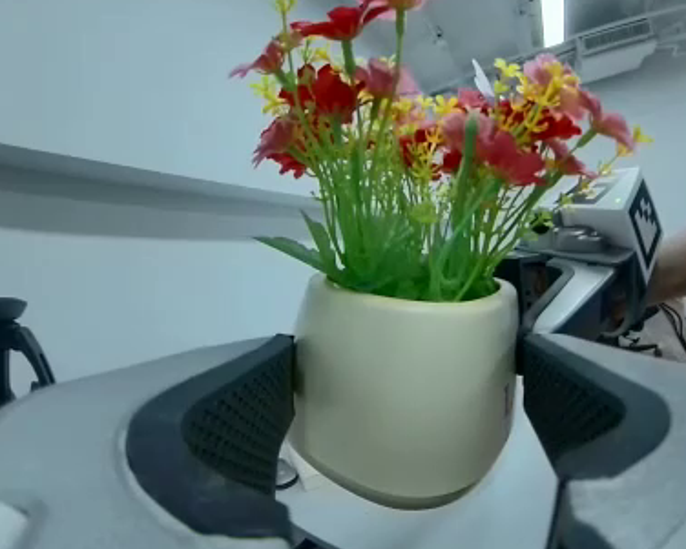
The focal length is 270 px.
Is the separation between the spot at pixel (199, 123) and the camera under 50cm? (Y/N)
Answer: N
